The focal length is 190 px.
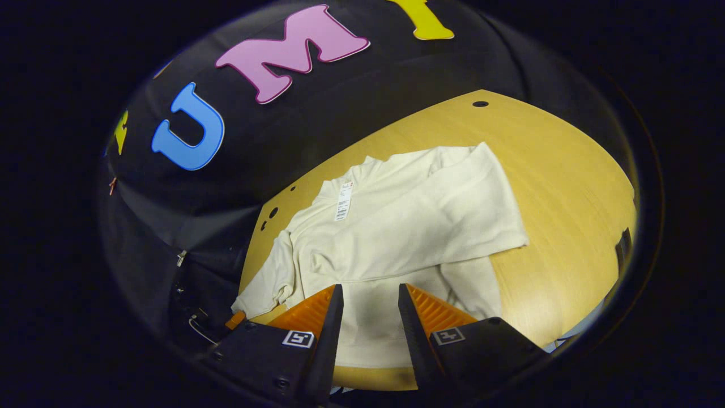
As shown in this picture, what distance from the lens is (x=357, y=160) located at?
0.553 m

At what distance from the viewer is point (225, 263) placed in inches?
27.27

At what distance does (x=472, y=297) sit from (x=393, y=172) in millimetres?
329

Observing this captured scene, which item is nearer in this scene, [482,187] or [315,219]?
[482,187]

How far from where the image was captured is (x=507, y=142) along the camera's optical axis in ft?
0.905

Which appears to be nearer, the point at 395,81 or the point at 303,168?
the point at 395,81

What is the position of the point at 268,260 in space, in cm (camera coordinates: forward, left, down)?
(46.8, 28.1, 17.5)

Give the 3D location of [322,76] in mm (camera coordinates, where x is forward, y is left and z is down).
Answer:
(380, 119, -433)

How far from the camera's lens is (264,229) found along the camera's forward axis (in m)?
0.640

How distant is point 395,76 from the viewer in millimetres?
418

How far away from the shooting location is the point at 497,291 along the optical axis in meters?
0.151

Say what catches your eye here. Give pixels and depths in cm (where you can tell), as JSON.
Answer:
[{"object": "paper tag", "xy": [344, 201], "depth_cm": 44.1}, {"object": "cream long-sleeved garment", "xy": [409, 226], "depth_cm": 28.6}, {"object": "wooden table", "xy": [555, 187]}]

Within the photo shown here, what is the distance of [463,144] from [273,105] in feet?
1.757

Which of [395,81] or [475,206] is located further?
[395,81]

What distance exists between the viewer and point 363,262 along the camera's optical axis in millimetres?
283

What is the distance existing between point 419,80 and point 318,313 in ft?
2.244

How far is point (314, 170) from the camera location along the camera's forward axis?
0.691 meters

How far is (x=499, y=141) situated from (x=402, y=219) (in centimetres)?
29.9
